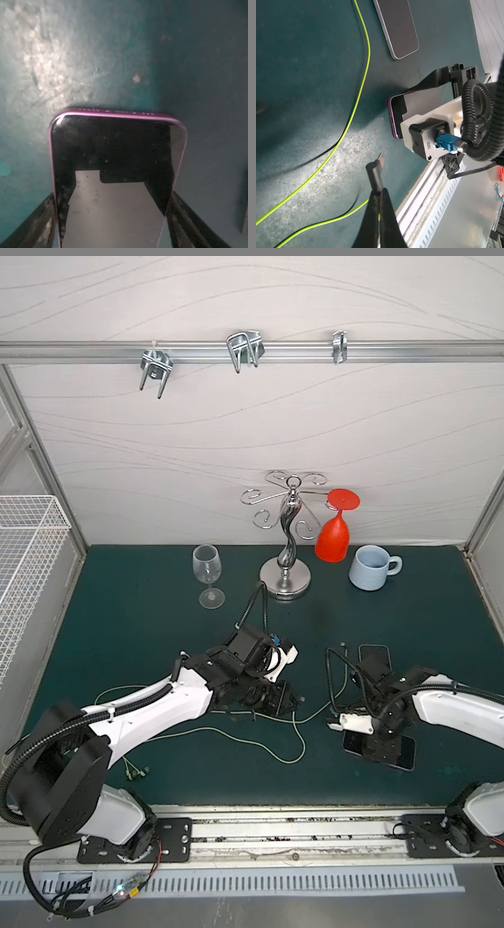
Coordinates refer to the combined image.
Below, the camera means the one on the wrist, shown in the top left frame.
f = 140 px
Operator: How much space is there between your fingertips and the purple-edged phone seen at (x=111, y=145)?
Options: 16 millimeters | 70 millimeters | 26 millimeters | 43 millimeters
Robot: 43 millimeters
